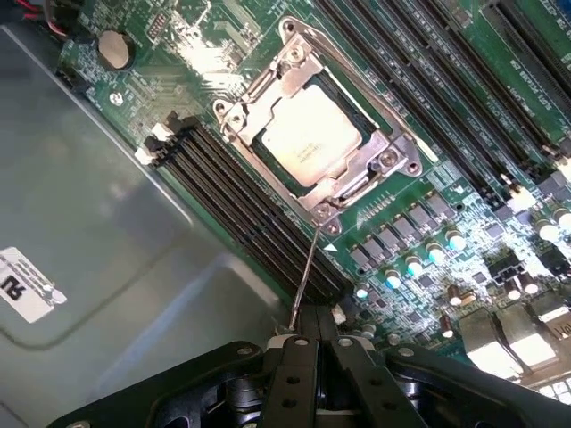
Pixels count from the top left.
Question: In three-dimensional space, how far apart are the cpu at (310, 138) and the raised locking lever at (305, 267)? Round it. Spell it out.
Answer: Eight centimetres.

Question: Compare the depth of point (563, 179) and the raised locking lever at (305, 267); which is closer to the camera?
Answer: Point (563, 179).

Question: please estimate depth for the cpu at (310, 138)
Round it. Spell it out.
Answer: Eighteen centimetres.

